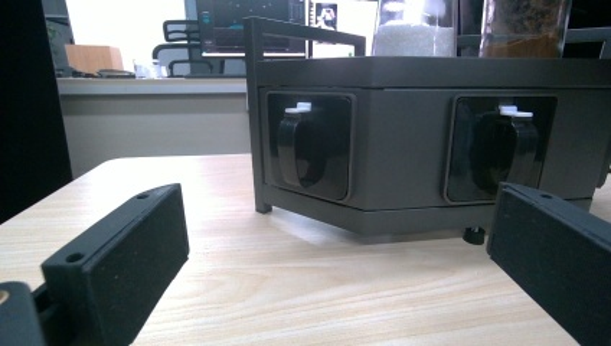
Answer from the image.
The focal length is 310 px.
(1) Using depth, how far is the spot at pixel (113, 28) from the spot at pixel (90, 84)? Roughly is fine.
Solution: around 96 inches
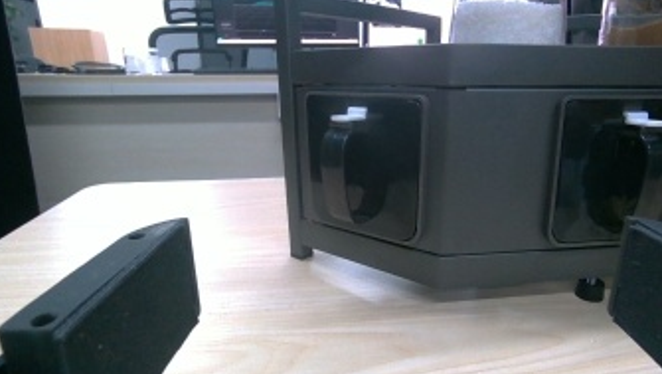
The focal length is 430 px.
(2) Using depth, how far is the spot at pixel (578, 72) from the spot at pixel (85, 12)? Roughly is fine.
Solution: around 159 inches
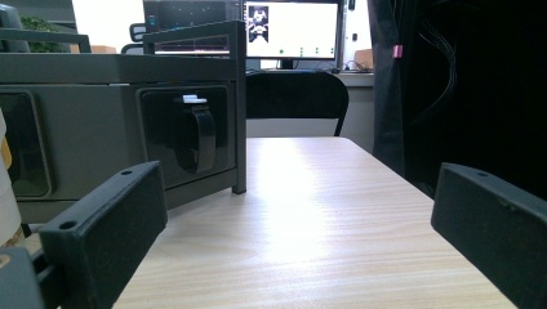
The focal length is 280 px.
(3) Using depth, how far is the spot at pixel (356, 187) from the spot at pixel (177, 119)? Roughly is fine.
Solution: around 6 inches
